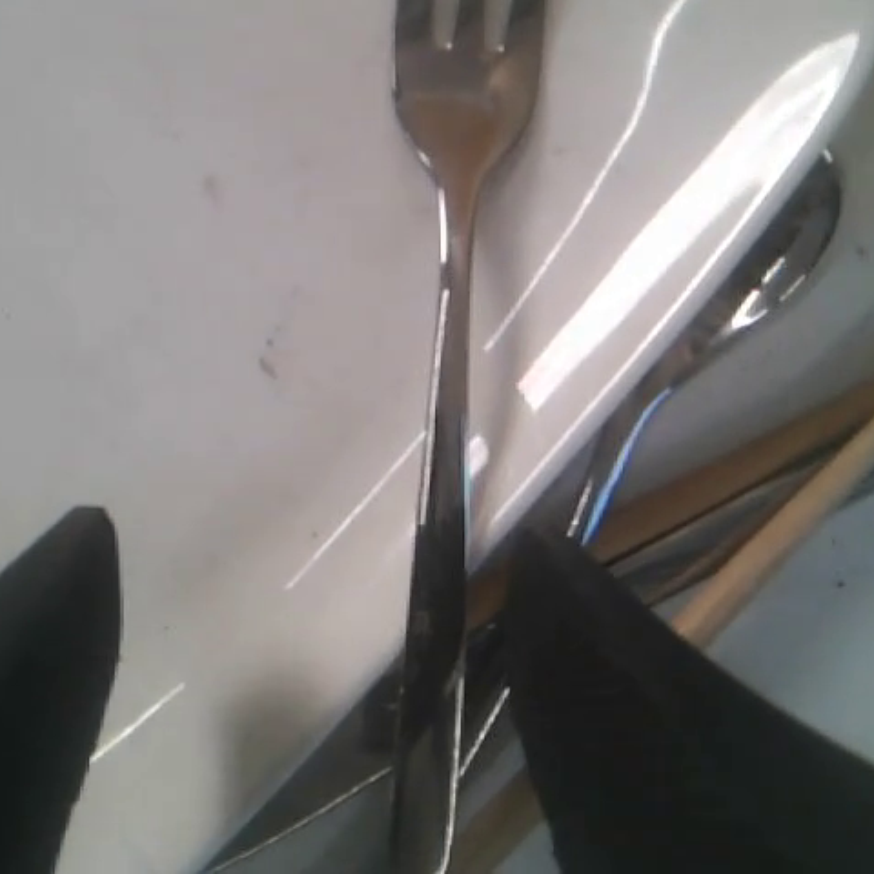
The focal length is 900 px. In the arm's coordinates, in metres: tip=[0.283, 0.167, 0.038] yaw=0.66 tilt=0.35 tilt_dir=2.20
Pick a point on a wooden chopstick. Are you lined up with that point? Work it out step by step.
Wooden chopstick: pixel (507, 820)
Going straight down, the gripper lands at: (312, 599)
Gap right in the picture ≈ 0.032 m
Gap up in the picture ≈ -0.035 m
Picture right, in the arm's axes = (cos(yaw), sin(yaw)) = (cos(0.66), sin(0.66)) = (0.790, 0.613)
Picture up, in the arm's axes = (-sin(yaw), cos(yaw)) = (-0.613, 0.790)
Move = gap right × picture right + gap up × picture up = 0.032 × (0.790, 0.613) + (-0.035) × (-0.613, 0.790) = (0.047, -0.008) m
New position = tip + move = (0.283, 0.167) + (0.047, -0.008) = (0.330, 0.159) m
Distance to move = √(0.047² + (-0.008)²) = 0.048 m
Lined up (within 0.02 m)? 0.048 ≥ 0.02, so no
